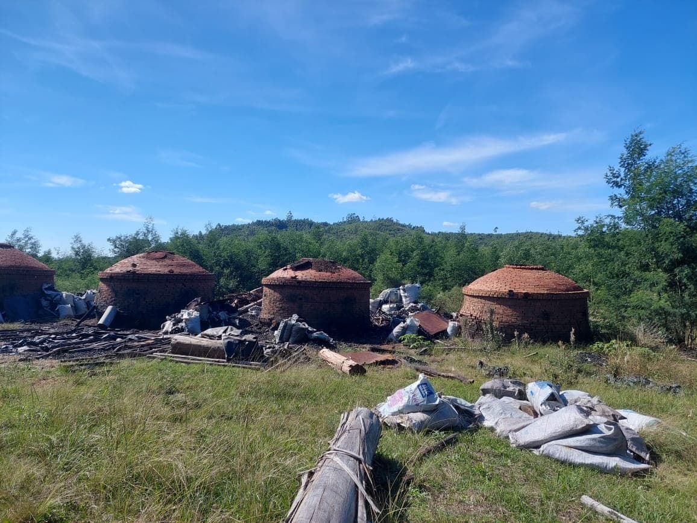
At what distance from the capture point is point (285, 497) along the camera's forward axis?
111 inches

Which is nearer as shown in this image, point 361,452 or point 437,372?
point 361,452

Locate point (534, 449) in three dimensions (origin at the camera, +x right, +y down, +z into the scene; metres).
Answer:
(1.90, 1.92, 4.19)

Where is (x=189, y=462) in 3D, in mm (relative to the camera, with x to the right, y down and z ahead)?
(-1164, 1465, 2990)

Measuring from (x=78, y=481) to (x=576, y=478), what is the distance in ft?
12.9

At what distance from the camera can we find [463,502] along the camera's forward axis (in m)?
3.17

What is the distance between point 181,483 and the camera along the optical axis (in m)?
2.80

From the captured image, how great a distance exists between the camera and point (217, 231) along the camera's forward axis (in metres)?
33.1

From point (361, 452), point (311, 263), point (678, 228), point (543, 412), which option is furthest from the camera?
point (311, 263)

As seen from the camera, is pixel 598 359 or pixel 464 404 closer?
pixel 464 404

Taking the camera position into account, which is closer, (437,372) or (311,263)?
(437,372)

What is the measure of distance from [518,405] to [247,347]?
518 cm

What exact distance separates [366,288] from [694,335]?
8.32 metres

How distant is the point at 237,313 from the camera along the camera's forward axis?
44.2 feet

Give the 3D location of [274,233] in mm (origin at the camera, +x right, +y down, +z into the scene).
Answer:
(-4832, -1839, 26594)

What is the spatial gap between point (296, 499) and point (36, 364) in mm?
7761

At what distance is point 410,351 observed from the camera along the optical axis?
10133 millimetres

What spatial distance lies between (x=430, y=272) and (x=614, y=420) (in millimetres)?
20251

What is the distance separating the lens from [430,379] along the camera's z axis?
23.8 ft

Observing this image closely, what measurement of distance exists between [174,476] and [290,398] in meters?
2.80

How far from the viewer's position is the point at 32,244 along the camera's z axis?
33312 mm

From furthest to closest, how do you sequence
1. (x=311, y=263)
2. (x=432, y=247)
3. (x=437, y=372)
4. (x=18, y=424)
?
1. (x=432, y=247)
2. (x=311, y=263)
3. (x=437, y=372)
4. (x=18, y=424)

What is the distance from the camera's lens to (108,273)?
512 inches
